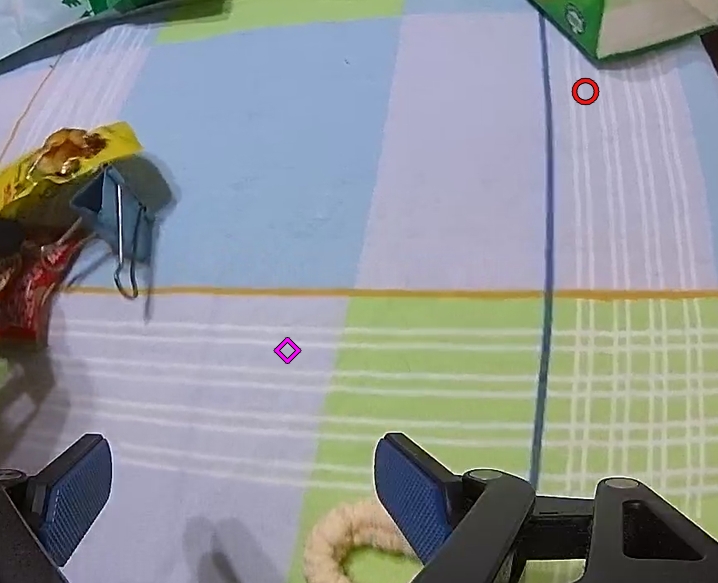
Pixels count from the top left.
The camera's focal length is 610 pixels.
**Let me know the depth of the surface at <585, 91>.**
27.0 cm

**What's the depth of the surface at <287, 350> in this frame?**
23.1 cm

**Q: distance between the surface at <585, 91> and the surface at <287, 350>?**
18.3 cm

